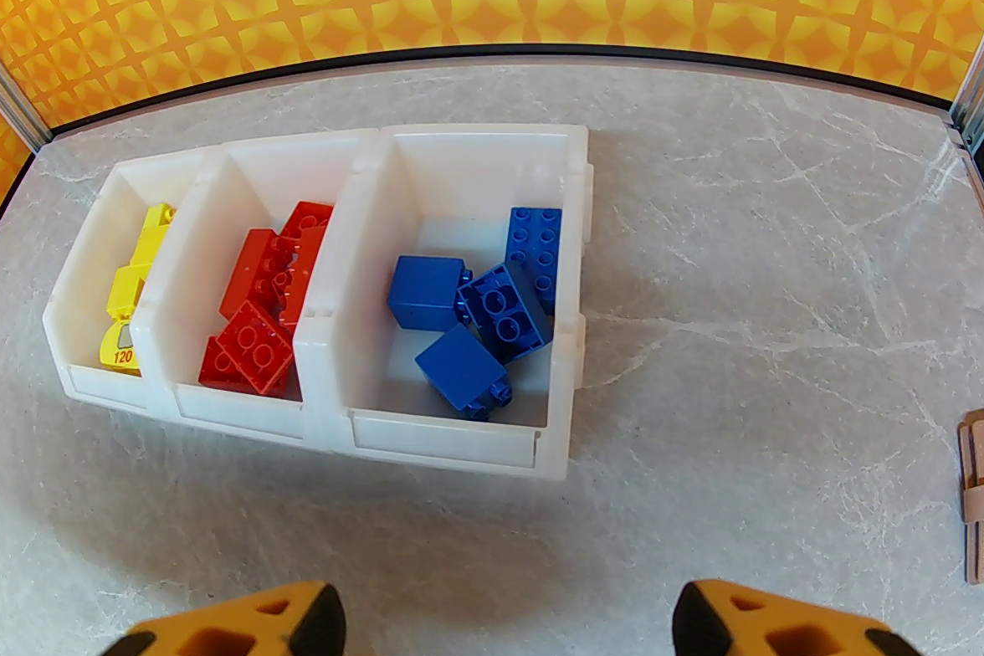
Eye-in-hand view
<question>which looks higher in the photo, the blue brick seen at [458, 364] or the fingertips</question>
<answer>the blue brick seen at [458, 364]</answer>
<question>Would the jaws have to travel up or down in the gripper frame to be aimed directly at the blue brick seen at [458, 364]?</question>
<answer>down</answer>
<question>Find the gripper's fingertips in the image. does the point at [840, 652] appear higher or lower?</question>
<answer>lower</answer>
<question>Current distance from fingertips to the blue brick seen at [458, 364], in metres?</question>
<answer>0.199 m</answer>
